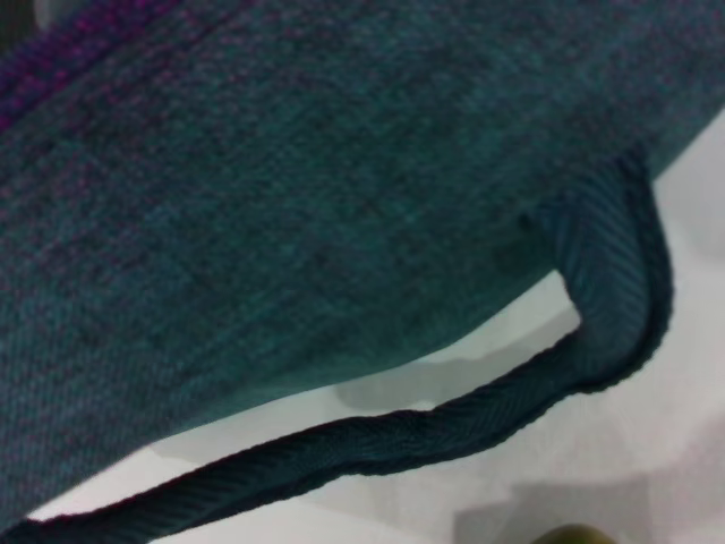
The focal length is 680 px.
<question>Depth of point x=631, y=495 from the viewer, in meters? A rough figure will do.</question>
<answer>About 0.25 meters</answer>
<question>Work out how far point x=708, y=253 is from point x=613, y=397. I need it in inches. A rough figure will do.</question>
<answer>About 2 inches</answer>
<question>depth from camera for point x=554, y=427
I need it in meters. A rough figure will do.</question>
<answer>About 0.25 meters</answer>
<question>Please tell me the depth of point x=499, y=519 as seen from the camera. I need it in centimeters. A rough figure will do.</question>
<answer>About 26 centimeters</answer>
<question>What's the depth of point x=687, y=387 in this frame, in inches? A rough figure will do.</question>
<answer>About 9 inches</answer>
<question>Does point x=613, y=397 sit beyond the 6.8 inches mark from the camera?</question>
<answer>Yes</answer>
